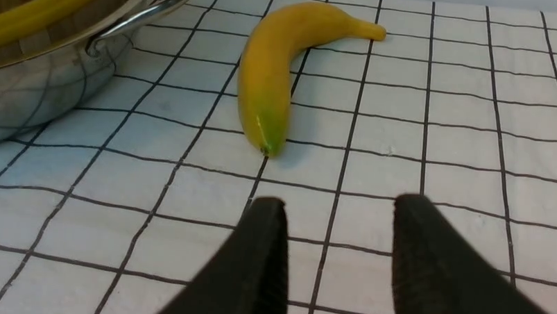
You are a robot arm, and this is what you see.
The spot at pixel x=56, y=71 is 4.8 centimeters above the work surface.
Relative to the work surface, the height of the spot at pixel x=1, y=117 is 2.8 centimeters.
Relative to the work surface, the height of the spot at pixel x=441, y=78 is 0.0 centimeters.
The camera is 25.4 centimeters above the work surface.
